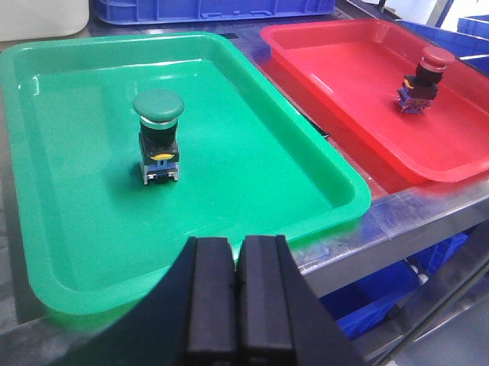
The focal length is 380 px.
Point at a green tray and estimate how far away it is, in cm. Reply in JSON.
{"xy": [104, 234], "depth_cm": 27.9}
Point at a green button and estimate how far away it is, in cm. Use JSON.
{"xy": [158, 104], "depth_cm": 28.2}
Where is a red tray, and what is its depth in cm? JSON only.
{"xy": [341, 69], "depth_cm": 54.0}
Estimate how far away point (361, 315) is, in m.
0.717
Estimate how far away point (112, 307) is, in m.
0.211
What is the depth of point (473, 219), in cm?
36.9
